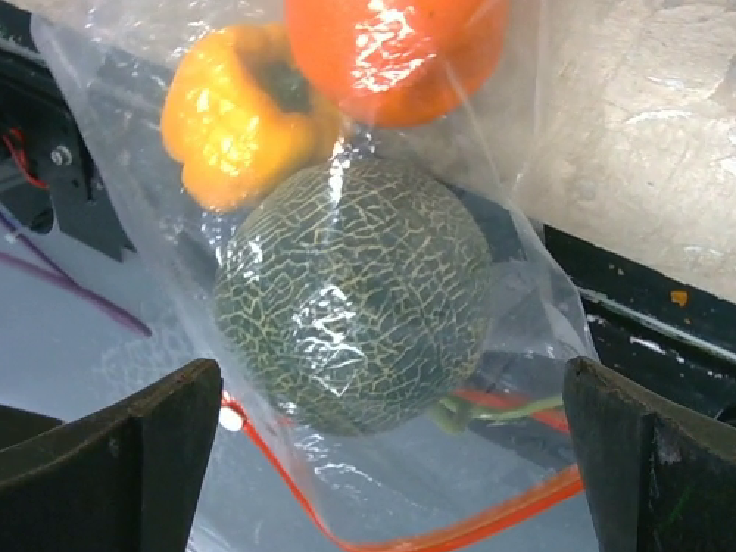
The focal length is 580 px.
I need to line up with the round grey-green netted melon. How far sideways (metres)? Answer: Around 0.015 metres to the left.
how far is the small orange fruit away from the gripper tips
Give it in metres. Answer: The small orange fruit is 0.103 metres away.
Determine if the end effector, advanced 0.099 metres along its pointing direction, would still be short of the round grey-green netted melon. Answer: No.
